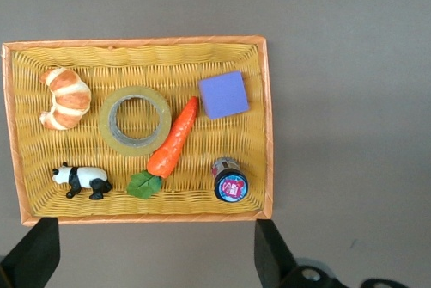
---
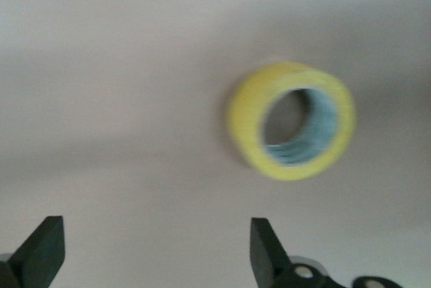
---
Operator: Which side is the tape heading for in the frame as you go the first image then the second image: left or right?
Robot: right
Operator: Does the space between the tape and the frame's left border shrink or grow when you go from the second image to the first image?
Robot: shrink
